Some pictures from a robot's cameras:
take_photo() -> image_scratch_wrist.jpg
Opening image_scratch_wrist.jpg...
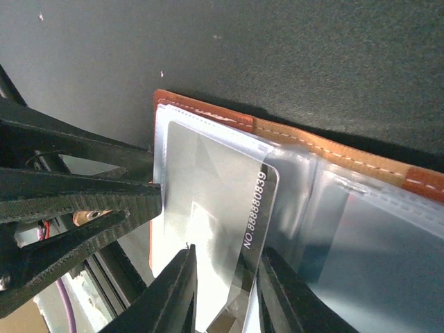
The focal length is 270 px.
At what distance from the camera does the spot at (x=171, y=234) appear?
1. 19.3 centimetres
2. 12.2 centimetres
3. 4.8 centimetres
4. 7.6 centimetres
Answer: 2
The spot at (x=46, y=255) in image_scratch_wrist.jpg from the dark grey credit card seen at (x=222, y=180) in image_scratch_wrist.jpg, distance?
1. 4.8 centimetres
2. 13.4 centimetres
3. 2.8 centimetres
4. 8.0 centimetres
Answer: 4
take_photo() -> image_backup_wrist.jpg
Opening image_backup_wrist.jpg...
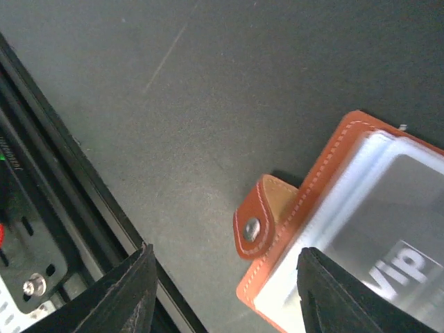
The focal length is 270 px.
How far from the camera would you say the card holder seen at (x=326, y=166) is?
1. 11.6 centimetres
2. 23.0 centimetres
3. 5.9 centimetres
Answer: 1
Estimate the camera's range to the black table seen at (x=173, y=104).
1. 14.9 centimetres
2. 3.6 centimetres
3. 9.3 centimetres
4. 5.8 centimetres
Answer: 1
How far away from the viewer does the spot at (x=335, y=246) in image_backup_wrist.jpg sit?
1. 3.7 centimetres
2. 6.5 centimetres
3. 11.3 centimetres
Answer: 3
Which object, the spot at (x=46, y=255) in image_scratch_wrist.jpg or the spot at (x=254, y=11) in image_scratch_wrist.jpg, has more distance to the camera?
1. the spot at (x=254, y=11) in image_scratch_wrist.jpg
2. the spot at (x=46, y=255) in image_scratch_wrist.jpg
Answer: 2
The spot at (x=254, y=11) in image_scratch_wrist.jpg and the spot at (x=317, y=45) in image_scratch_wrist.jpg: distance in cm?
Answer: 2.4 centimetres
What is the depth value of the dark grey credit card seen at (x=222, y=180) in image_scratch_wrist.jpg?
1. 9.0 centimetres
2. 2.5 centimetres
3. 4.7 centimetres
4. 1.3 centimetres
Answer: 1
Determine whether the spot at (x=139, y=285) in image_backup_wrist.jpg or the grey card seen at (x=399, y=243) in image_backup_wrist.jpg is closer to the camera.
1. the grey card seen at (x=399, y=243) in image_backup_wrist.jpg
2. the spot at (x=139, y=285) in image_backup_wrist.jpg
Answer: 2
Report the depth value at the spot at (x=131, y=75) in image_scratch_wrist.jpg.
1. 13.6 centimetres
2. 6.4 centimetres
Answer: 1
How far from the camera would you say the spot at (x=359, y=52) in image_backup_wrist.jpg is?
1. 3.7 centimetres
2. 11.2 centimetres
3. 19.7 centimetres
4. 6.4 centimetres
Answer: 2
